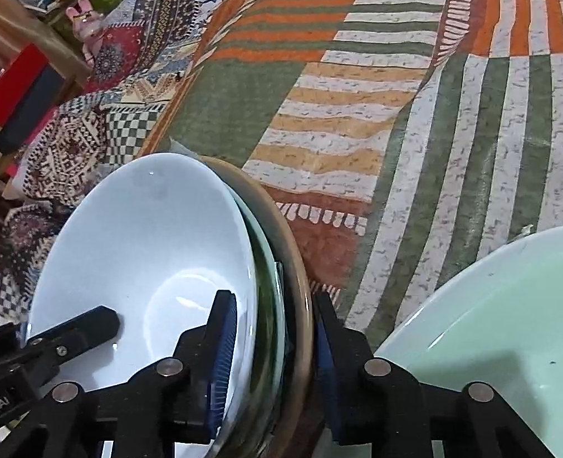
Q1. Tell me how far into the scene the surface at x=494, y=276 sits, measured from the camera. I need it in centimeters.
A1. 9.5

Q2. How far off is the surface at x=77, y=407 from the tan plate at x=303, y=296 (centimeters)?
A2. 7.0

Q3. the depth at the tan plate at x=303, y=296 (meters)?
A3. 0.102

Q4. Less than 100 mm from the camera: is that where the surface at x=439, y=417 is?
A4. yes

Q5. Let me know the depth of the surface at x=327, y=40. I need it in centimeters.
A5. 21.8

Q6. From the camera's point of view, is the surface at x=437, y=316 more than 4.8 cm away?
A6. yes

